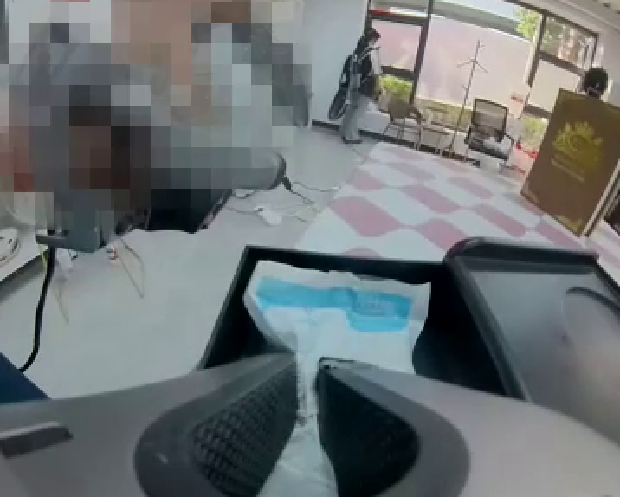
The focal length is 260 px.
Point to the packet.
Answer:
(331, 307)

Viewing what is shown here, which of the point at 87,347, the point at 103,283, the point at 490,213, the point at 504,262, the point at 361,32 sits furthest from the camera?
the point at 361,32

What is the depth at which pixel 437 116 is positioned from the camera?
335.8 cm

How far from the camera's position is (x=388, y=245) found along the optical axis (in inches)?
10.43

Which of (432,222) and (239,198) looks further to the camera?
(239,198)

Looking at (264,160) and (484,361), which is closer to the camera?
(484,361)

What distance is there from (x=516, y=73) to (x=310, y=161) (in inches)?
128.33

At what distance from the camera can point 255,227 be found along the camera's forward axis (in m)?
1.769

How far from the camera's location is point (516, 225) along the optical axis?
1.100ft

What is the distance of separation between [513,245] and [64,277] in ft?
5.849

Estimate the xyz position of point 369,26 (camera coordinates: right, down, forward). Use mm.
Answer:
(904, -3238, 3009)

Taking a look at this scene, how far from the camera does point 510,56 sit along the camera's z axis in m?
2.542

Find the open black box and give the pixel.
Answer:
(229, 310)

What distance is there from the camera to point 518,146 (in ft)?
10.121

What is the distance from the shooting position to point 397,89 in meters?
3.408

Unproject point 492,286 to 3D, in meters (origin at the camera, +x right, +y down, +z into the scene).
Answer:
(0.096, 0.022, 0.122)

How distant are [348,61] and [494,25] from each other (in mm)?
2297

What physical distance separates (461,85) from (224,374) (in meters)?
4.334

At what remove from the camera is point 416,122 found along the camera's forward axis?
3399mm
